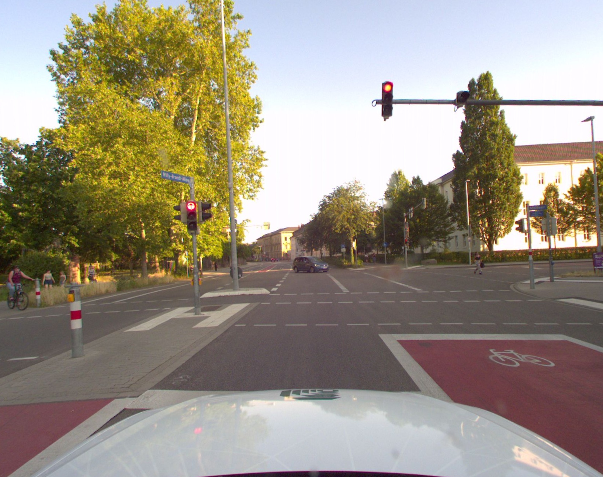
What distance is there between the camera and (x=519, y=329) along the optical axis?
23.5 ft

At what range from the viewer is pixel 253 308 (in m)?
10.8

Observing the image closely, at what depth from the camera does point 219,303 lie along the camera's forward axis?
12753 mm

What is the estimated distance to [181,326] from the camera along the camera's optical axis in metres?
8.41

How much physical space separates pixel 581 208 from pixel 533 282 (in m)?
33.7

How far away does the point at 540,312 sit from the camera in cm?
925

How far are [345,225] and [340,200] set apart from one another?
302 cm

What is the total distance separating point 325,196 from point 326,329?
4384cm

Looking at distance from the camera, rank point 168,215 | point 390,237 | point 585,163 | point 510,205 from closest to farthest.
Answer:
point 168,215
point 510,205
point 390,237
point 585,163

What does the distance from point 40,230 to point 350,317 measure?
46.7 m

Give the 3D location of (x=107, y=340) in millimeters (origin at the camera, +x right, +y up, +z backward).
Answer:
(-4016, -2097, -7378)

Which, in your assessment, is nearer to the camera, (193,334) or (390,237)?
(193,334)

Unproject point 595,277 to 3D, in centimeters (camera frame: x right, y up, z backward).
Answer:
(1511, -200, -1815)

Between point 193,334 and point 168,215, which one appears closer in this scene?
point 193,334

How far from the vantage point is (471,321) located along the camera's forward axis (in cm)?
817

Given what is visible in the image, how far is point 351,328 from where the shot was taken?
24.3 feet

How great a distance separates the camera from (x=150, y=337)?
737cm

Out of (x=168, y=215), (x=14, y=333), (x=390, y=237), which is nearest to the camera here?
(x=14, y=333)

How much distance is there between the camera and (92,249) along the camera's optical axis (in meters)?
52.6

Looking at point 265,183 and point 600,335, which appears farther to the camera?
point 265,183

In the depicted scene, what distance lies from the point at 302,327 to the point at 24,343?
19.3 ft

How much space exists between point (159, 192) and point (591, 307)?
86.1ft

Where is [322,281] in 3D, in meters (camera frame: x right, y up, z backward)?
(1.34, -2.61, -21.63)
